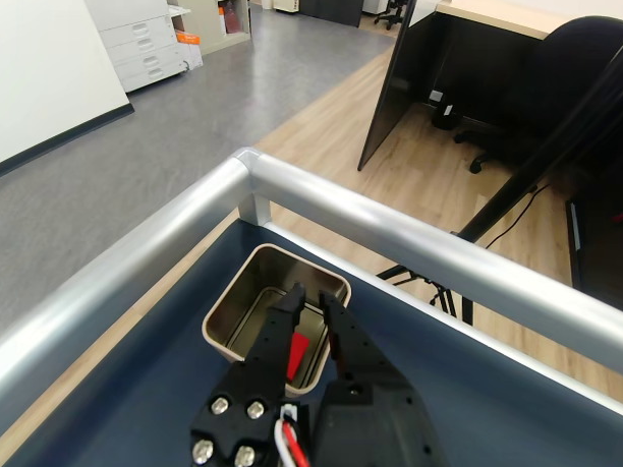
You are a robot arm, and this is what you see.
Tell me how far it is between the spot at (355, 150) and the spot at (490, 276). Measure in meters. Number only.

1.76

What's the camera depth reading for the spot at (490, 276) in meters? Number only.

0.18

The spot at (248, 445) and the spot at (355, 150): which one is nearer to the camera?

spot at (248, 445)

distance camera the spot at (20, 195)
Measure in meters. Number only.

1.30

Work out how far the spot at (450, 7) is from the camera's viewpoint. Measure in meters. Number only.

1.30

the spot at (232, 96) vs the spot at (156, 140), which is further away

spot at (232, 96)

